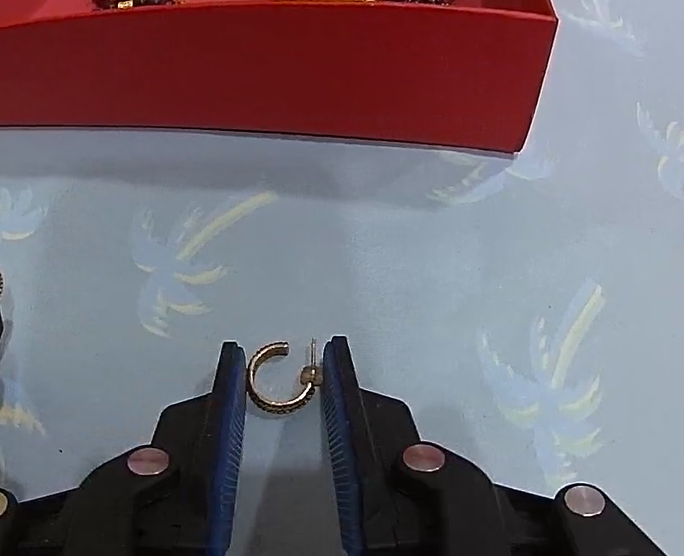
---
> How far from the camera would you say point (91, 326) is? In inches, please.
Approx. 5.4 inches.
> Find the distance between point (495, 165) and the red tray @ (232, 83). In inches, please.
Approx. 3.4 inches.
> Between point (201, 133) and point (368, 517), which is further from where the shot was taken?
Point (201, 133).
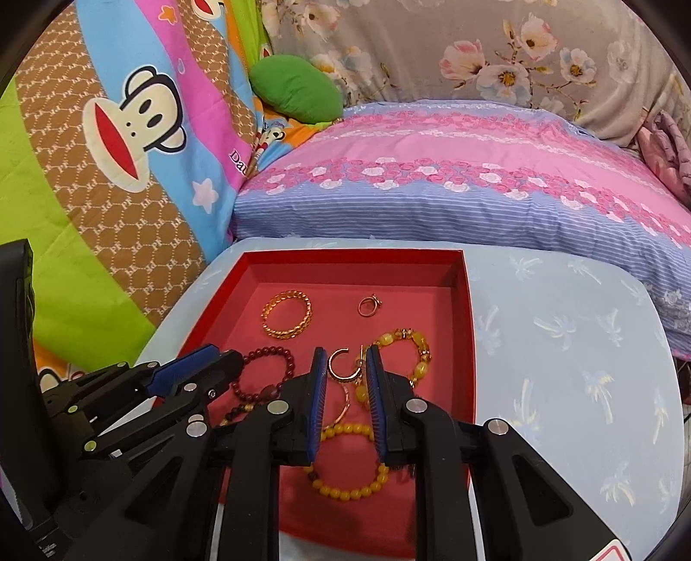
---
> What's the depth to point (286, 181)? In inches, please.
Approx. 18.1 inches.
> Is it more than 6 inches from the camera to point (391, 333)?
Yes.
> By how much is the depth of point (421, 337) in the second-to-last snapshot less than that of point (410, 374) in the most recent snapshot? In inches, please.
2.9 inches.
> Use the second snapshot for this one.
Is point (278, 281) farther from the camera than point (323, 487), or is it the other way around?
Point (278, 281).
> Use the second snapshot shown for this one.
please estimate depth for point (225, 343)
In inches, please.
Approx. 10.5 inches.
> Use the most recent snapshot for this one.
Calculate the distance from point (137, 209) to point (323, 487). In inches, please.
Approx. 15.5 inches.
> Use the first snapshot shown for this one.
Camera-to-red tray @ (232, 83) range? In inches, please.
Approx. 5.8 inches.
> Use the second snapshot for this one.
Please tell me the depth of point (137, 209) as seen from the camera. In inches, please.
Approx. 10.9 inches.
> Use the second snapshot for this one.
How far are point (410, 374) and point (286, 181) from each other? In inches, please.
Approx. 15.9 inches.
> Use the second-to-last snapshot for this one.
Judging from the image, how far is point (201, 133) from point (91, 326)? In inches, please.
Approx. 3.0 inches.
